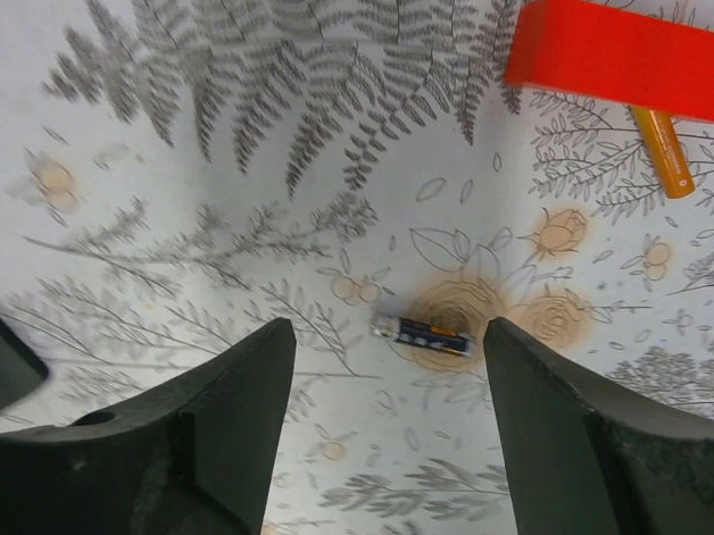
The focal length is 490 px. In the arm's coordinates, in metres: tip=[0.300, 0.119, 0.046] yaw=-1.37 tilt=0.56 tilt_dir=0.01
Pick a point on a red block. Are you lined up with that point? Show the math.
Red block: at (598, 51)
Where the gripper would land: (376, 280)
Gap right in the image ≈ 0.066 m
Gap up in the image ≈ 0.079 m
Image right, in the arm's axes = (cos(yaw), sin(yaw)) = (cos(-1.37), sin(-1.37)) = (0.199, -0.980)
Image up, in the arm's axes = (-sin(yaw), cos(yaw)) = (0.980, 0.199)
Move = gap right * image right + gap up * image up = 0.066 * (0.199, -0.980) + 0.079 * (0.980, 0.199) = (0.091, -0.049) m
New position = tip + move = (0.300, 0.119) + (0.091, -0.049) = (0.391, 0.070) m
Distance to move = sqrt(0.091^2 + (-0.049)^2) = 0.103 m
Lined up (within 0.02 m)? 0.103 >= 0.02, so no
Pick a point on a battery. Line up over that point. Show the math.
Battery: at (412, 333)
Where the gripper would land: (376, 280)
Gap right in the image ≈ 0.012 m
Gap up in the image ≈ -0.020 m
Image right, in the arm's axes = (cos(yaw), sin(yaw)) = (cos(-1.37), sin(-1.37)) = (0.199, -0.980)
Image up, in the arm's axes = (-sin(yaw), cos(yaw)) = (0.980, 0.199)
Move = gap right * image right + gap up * image up = 0.012 * (0.199, -0.980) + (-0.020) * (0.980, 0.199) = (-0.017, -0.016) m
New position = tip + move = (0.300, 0.119) + (-0.017, -0.016) = (0.283, 0.103) m
Distance to move = sqrt((-0.017)^2 + (-0.016)^2) = 0.023 m
Lined up to begin with (within 0.02 m)? 0.023 >= 0.02, so no
